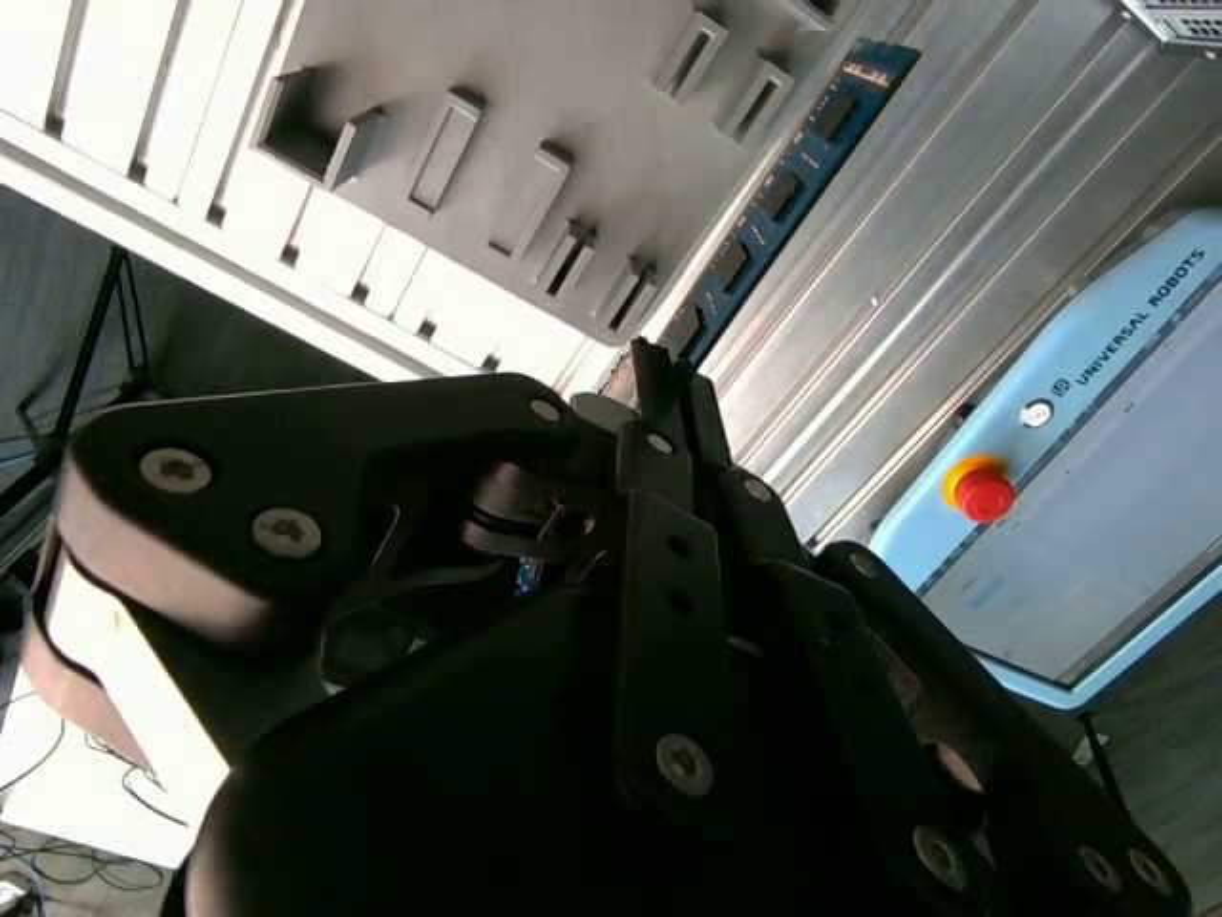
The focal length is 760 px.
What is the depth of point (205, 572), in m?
0.068
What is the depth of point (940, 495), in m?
0.425
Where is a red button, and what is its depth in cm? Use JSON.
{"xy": [978, 491], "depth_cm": 40.2}
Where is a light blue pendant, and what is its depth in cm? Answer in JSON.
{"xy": [1087, 476], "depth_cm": 42.8}
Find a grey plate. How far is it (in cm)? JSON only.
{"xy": [476, 115], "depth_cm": 34.3}
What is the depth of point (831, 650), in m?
0.090
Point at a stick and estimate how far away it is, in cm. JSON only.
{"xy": [781, 190], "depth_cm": 16.0}
